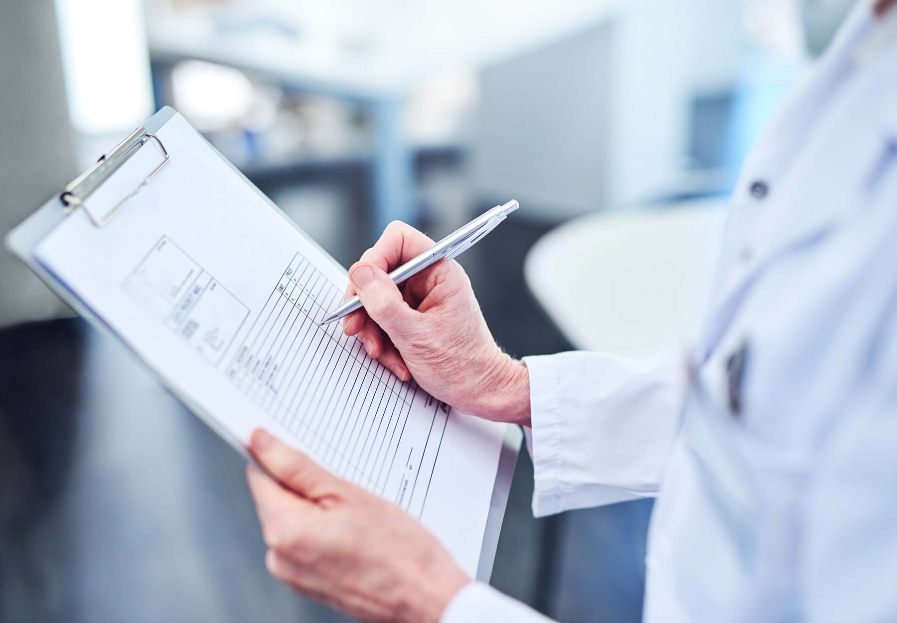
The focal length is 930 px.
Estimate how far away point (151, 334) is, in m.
0.439
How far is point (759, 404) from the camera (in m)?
0.441
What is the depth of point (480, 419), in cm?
58.6
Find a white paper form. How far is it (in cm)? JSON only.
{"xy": [265, 334], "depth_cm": 49.0}
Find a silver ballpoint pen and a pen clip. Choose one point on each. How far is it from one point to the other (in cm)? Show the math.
Silver ballpoint pen: pixel (438, 253), depth ≈ 54.6 cm
Pen clip: pixel (474, 238), depth ≈ 55.6 cm
Offset across the image ≈ 2.3 cm
Depth offset = 55.6 - 54.6 = 1.0 cm
Straight-line distance = sqrt(offset across the image^2 + depth offset^2) = sqrt(2.3^2 + 1.0^2) = 2.5 cm
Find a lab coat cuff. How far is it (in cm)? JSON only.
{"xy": [544, 433], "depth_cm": 59.1}
